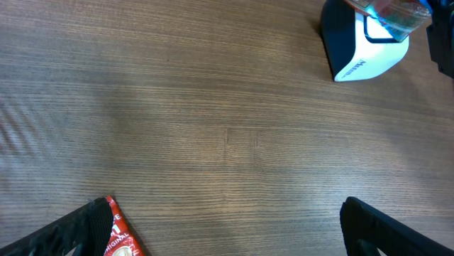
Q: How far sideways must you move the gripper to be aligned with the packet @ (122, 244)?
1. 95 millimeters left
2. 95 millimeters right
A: 1.
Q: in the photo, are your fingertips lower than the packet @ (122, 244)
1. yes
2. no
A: 2.
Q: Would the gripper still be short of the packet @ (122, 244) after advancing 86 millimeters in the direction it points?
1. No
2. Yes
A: 1.
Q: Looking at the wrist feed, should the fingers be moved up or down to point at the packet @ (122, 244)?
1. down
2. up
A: 1.
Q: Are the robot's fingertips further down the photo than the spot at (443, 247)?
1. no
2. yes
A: 1.
